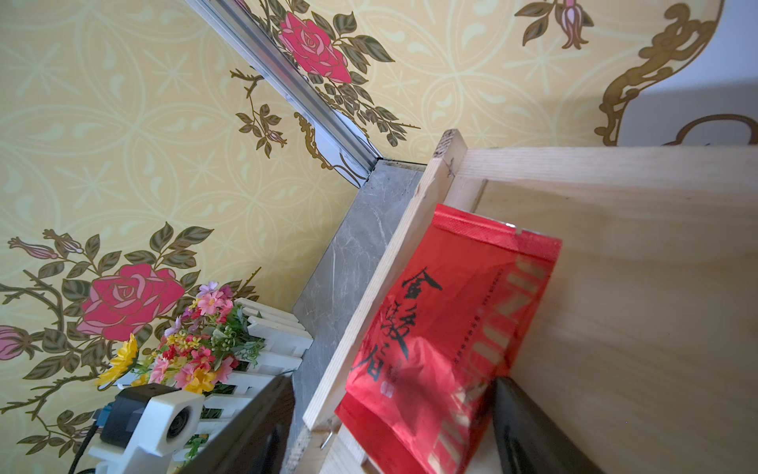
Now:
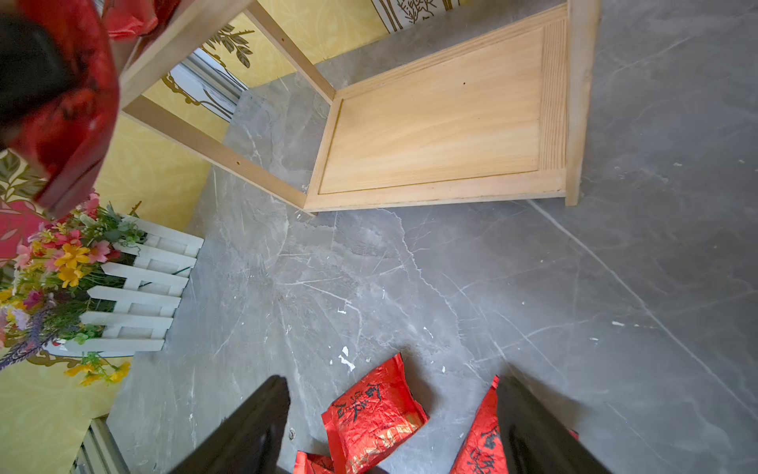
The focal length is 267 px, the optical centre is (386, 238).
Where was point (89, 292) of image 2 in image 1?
[204, 401]
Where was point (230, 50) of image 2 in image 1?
[382, 130]
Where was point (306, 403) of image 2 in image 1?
out of view
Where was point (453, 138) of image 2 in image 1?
out of view
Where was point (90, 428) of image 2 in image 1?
out of view
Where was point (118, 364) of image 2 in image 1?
hidden
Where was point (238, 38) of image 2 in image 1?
[397, 126]
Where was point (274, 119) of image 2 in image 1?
hidden
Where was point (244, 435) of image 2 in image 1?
on the gripper
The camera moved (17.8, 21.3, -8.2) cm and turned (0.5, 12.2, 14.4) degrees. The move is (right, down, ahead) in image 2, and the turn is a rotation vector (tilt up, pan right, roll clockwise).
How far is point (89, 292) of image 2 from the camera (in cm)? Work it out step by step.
Match in image 1: (204, 401)
Lens distortion: small, but non-square pixels can throw off triangulation
Depth ≈ 39.7 cm
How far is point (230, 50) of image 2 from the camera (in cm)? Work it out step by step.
Match in image 1: (382, 130)
Lens distortion: small, but non-square pixels can throw off triangulation
Depth ≈ 58.1 cm
